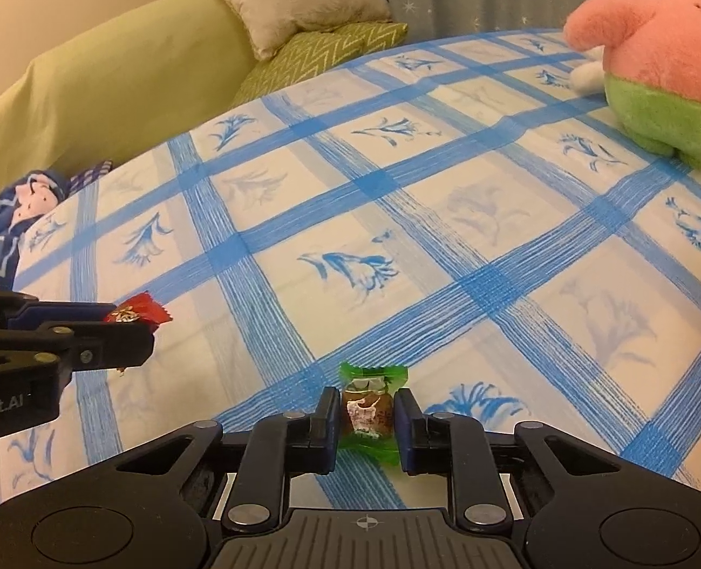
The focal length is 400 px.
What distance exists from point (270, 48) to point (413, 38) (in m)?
0.403

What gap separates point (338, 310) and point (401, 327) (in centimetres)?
3.4

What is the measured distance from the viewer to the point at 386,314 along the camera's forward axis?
20.4 cm

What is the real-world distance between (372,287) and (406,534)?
0.168 m

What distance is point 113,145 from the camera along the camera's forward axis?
3.147 feet

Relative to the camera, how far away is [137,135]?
982mm

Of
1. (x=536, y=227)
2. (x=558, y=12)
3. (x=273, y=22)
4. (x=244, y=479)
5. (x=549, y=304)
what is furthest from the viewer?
(x=273, y=22)

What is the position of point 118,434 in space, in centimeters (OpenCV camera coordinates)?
(-12.3, 7.7, 17.7)

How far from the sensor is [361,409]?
0.134 m

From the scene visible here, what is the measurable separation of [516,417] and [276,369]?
11.4 cm

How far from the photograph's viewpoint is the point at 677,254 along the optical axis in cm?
19.6

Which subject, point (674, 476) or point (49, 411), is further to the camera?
point (674, 476)

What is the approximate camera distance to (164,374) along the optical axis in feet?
0.649

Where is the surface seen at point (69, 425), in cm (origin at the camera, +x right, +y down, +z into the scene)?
(-16.5, 7.9, 18.2)

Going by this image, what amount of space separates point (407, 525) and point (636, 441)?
14.8cm

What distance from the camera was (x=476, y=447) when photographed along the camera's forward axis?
0.077m

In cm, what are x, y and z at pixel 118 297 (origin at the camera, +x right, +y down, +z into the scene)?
(-15.8, 0.8, 24.3)

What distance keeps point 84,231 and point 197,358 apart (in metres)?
0.209

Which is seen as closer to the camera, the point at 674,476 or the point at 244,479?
the point at 244,479

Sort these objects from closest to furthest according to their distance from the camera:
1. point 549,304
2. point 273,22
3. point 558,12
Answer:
point 549,304 → point 558,12 → point 273,22

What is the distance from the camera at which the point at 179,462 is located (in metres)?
0.071

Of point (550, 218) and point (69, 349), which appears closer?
point (69, 349)

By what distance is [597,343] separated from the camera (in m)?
0.173
